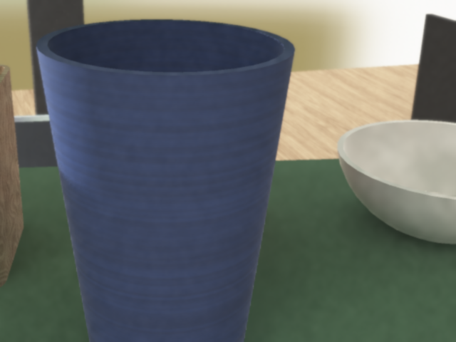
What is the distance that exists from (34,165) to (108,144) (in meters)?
1.048

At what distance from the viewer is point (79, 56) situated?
0.220 metres

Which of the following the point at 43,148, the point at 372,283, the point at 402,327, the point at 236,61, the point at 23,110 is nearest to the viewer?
the point at 236,61

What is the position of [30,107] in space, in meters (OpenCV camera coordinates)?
(-1.372, -0.439, 4.853)

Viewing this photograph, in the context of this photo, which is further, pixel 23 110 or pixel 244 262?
pixel 23 110

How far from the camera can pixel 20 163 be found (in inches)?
46.41

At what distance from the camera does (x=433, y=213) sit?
0.960ft

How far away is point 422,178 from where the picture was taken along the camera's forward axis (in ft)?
1.226

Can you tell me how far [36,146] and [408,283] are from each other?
97.7 cm

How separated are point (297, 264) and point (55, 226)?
11.5 cm

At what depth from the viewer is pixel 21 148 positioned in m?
1.173

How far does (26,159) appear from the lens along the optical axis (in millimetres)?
1179

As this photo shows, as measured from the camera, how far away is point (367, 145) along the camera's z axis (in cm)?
36.7

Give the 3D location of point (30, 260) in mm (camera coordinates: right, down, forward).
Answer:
(-84, 38, 298)

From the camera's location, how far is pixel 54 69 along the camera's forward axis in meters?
0.181

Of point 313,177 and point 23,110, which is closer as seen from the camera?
point 313,177

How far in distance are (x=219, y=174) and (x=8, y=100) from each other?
0.466 ft
